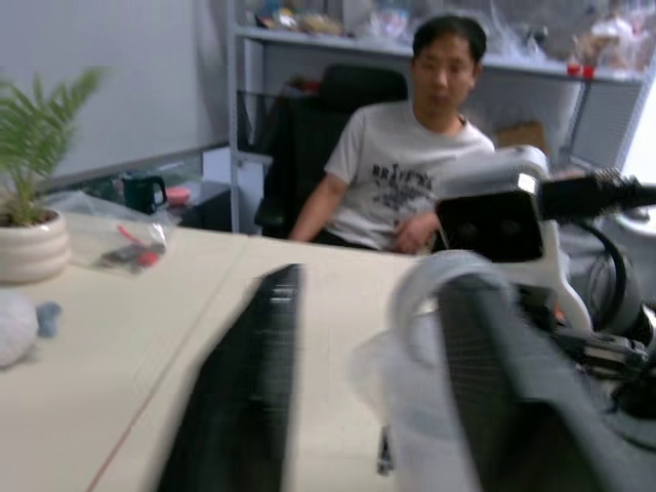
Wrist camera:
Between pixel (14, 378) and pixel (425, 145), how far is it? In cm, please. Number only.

102.6

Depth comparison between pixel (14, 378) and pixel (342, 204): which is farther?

pixel (342, 204)

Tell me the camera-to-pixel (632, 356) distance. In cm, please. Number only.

14.0

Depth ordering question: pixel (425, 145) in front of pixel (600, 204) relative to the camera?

No

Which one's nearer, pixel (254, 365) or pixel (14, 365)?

pixel (254, 365)

